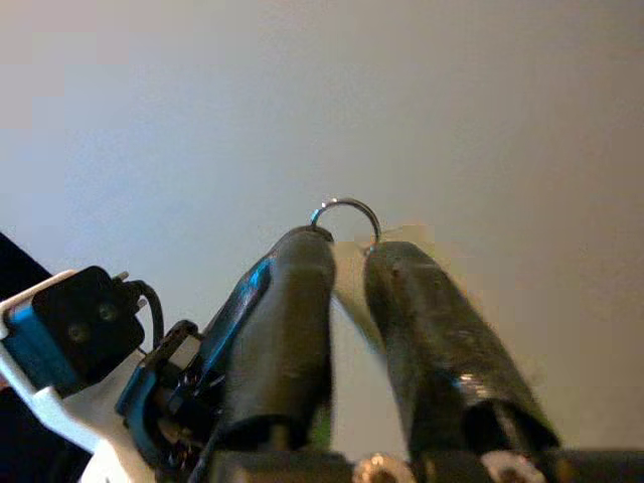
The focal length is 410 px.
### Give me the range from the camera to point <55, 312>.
0.163 meters

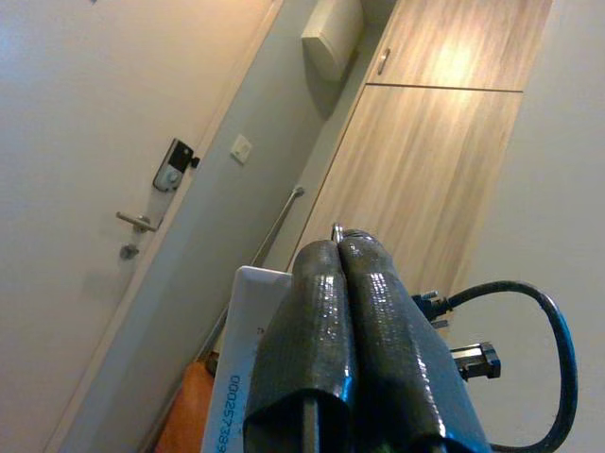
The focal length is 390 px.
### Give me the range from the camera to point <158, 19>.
0.911 meters

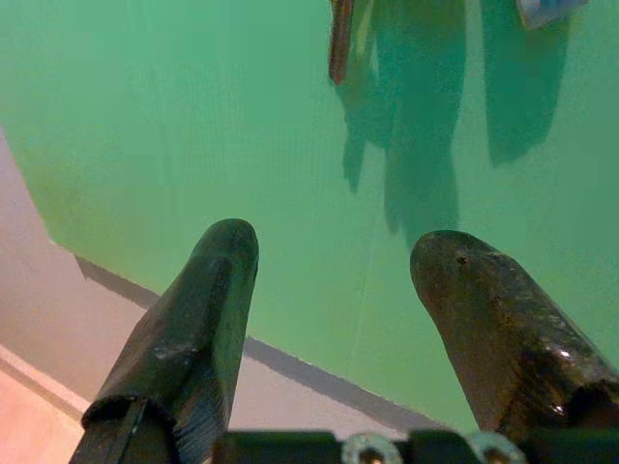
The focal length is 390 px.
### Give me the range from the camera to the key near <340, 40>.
0.150 meters

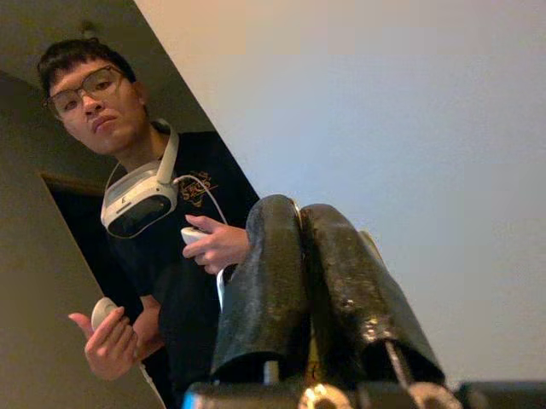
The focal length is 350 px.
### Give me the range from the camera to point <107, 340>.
0.633 meters

